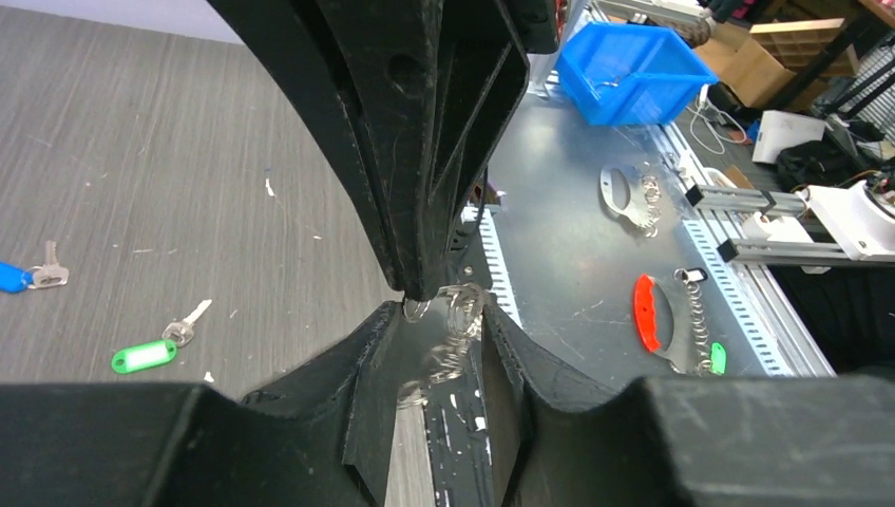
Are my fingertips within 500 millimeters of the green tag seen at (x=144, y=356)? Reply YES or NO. YES
